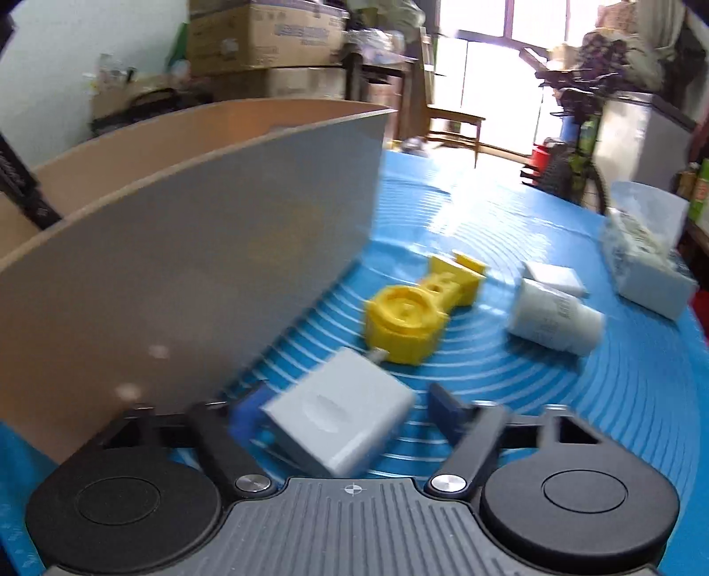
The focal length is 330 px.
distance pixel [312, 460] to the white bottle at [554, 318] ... 157 mm
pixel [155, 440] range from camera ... 75 mm
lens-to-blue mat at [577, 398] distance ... 159 mm
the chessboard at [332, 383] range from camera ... not in frame
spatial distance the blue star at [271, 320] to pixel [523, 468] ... not in view
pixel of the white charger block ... [340, 421]
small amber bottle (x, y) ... no small amber bottle in view
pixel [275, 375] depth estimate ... 171 mm
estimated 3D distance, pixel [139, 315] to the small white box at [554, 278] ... 251 mm
